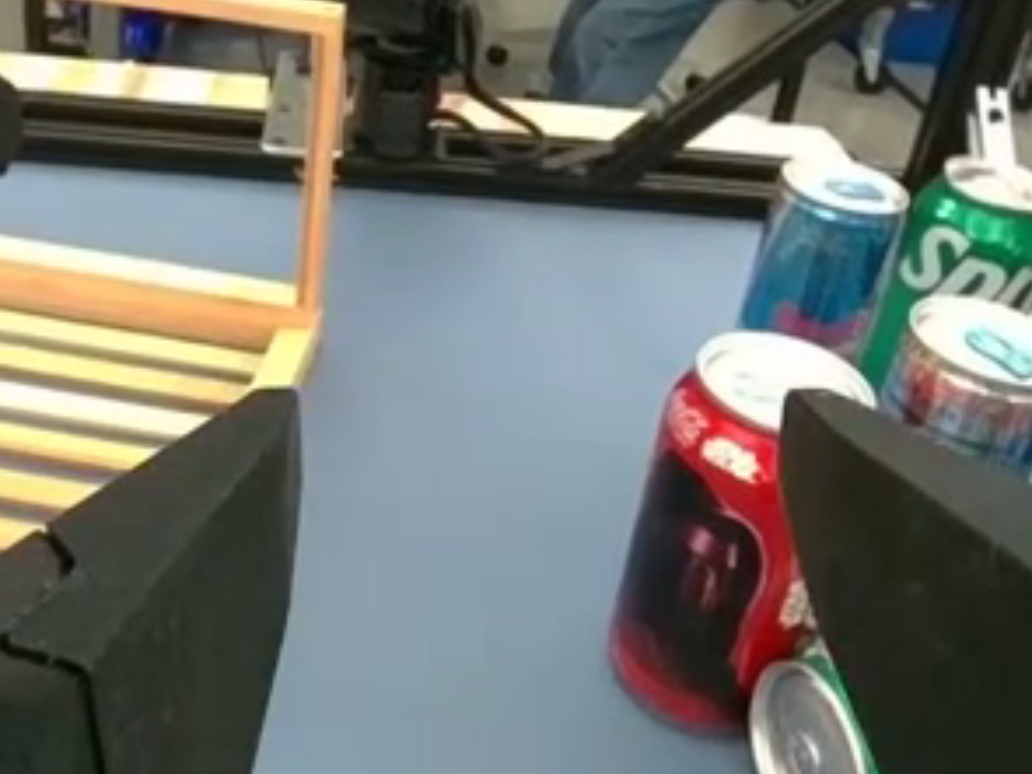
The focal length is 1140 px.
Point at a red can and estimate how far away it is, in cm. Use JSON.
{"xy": [711, 604], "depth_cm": 34.9}
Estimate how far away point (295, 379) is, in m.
0.504
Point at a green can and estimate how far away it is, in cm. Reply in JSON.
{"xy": [981, 236], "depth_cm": 48.6}
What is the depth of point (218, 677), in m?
0.079
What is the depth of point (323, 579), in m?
0.422
